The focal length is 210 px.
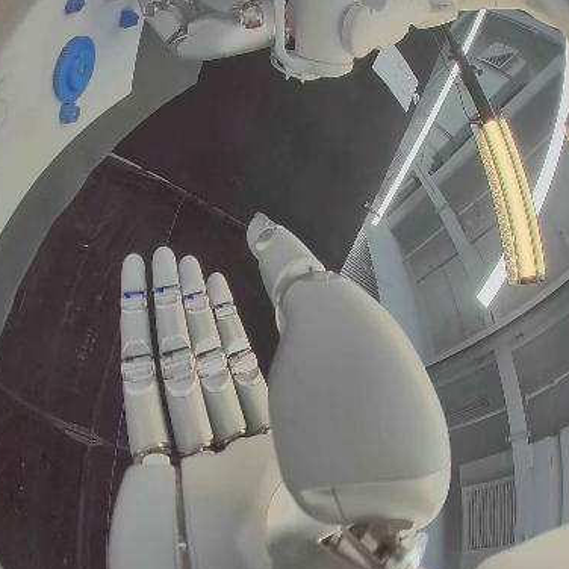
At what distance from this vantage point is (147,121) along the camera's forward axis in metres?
0.710

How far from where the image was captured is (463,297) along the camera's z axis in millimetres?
1939

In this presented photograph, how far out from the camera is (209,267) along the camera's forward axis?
2.762 feet

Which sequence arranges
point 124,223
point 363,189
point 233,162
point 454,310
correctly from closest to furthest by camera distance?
1. point 124,223
2. point 233,162
3. point 363,189
4. point 454,310

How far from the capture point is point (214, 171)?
0.906m

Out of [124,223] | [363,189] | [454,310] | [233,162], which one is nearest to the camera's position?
[124,223]

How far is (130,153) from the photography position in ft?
2.448

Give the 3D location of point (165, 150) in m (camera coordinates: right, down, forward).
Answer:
(-0.548, -0.513, 0.798)

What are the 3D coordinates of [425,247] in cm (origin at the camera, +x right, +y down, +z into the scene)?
(197.3, -45.9, 246.2)

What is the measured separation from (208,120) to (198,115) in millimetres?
45

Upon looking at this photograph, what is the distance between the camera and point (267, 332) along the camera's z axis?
87.2cm

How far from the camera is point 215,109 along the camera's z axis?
0.776 m

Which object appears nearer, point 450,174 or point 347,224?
point 347,224

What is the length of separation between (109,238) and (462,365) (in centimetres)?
256.5

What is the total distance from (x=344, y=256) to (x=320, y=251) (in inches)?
7.15

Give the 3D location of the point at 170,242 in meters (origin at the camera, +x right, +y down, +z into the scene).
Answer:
(-0.473, -0.147, 0.774)

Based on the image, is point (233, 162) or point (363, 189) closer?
point (233, 162)

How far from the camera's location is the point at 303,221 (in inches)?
44.61

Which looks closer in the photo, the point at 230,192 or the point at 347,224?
the point at 230,192

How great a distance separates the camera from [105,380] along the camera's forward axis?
49.2cm

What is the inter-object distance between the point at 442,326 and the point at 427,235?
100.8 centimetres

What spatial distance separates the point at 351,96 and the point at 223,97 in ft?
2.046

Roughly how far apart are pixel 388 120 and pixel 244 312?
1136 millimetres
